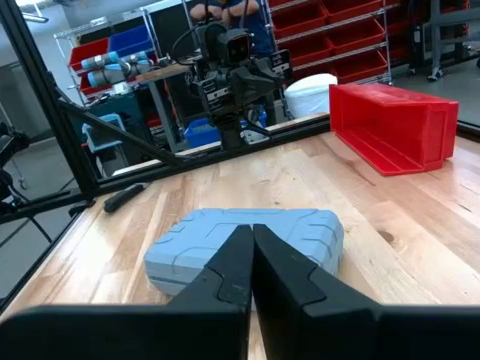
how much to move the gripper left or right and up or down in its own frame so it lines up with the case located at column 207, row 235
0.9 inches to the left and 5.2 inches down.
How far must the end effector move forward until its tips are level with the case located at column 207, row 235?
About 9.1 inches.
